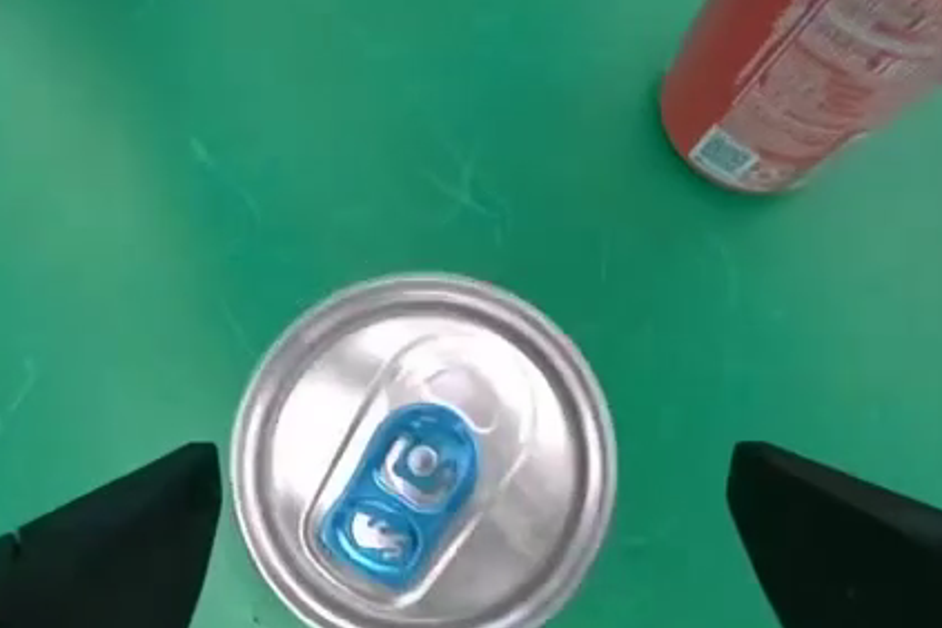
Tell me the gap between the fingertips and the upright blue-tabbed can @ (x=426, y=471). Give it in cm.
1.1

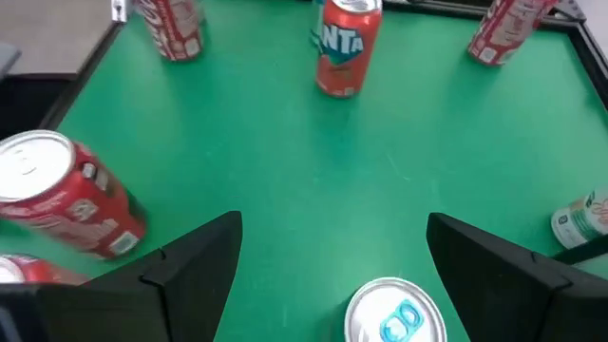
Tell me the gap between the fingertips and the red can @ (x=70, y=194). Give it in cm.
19.3

